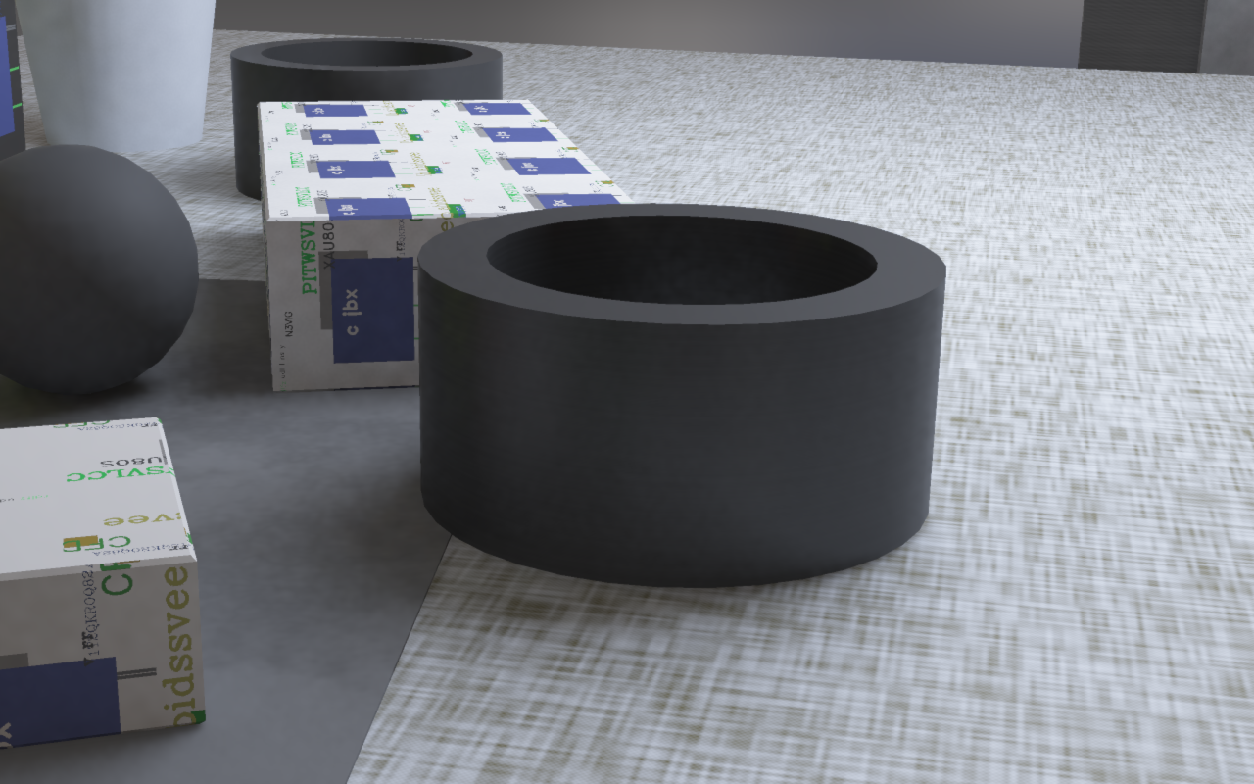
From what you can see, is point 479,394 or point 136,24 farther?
point 136,24

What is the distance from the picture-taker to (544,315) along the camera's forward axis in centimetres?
31.0

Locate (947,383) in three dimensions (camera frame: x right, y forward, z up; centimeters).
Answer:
(7.8, 44.2, 0.2)

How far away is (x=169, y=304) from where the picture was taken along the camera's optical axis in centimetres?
40.3

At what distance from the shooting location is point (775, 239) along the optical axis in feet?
1.260

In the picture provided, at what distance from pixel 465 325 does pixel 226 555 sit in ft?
0.199

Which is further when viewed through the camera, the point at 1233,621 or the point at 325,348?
the point at 325,348

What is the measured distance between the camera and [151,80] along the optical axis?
28.15 inches

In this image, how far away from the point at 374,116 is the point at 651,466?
0.890 feet

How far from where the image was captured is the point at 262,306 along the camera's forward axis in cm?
49.6

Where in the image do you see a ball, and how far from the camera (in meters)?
[89,269], 0.388 meters

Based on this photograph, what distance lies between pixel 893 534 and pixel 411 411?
0.412ft

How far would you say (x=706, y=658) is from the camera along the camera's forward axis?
293 millimetres

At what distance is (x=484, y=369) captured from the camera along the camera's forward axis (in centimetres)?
32.2

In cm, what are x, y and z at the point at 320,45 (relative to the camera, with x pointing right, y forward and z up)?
(-11.6, 68.4, 13.1)

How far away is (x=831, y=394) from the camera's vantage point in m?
0.315

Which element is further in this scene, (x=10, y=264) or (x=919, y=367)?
(x=10, y=264)

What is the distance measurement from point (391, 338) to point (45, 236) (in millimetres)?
81
